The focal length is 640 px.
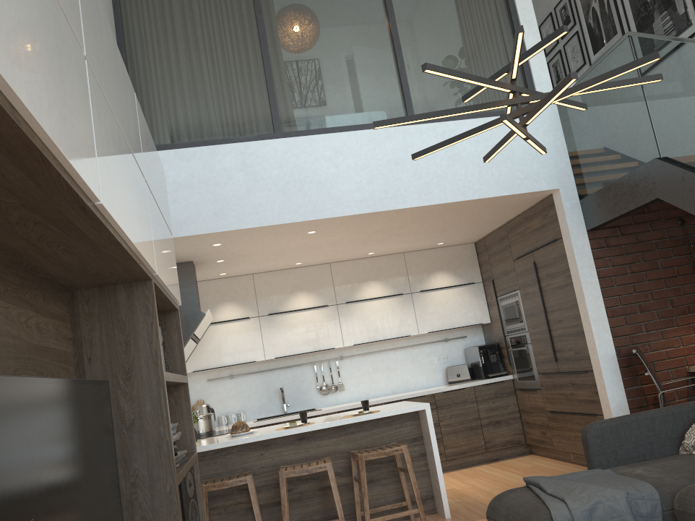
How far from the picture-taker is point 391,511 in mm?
4936

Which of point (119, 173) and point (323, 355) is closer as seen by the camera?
point (119, 173)

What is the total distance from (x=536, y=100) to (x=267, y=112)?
119 inches

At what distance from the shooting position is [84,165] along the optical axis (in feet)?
4.67

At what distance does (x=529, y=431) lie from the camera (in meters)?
6.69

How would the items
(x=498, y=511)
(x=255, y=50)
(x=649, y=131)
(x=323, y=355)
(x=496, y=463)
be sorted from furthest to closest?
(x=323, y=355) → (x=496, y=463) → (x=255, y=50) → (x=649, y=131) → (x=498, y=511)

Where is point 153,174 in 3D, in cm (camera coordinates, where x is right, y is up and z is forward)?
(-89, 40, 295)

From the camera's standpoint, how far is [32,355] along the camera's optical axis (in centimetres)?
193

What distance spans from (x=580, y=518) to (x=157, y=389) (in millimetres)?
1971

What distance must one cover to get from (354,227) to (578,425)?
105 inches

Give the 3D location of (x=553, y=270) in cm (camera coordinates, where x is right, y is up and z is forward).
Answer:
(185, -9, 574)

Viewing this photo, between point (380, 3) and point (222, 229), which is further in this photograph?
point (380, 3)

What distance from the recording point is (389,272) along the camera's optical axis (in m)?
7.23

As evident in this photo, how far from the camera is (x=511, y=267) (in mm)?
6571

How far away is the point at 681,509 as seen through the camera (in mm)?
2916

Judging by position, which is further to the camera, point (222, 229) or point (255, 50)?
point (255, 50)

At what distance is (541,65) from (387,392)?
382cm

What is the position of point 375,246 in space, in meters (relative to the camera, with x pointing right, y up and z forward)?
(0.29, 0.15, 6.61)

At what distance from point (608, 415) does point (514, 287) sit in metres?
1.76

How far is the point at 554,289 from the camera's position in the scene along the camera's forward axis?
18.9 ft

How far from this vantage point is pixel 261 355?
22.4 feet

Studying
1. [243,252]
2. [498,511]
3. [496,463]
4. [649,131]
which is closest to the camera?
[498,511]

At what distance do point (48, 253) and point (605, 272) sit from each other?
15.2 feet
